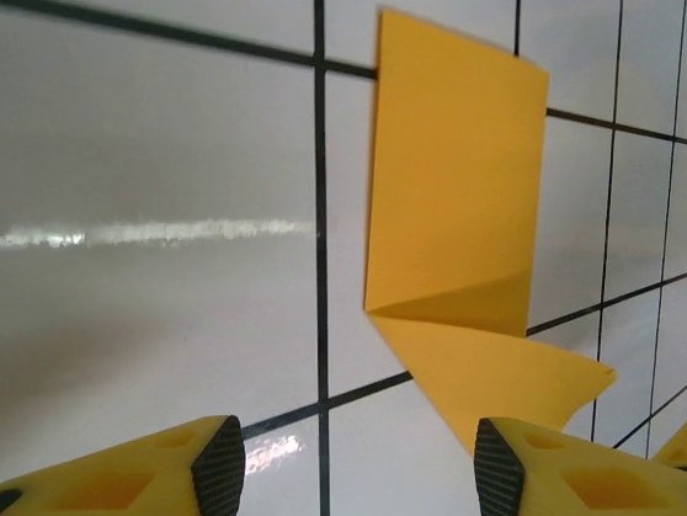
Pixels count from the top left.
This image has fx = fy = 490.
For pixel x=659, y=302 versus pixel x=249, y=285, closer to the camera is pixel x=249, y=285.
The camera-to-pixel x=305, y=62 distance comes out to 13.3 centimeters.
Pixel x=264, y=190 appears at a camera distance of 12.8 centimeters.
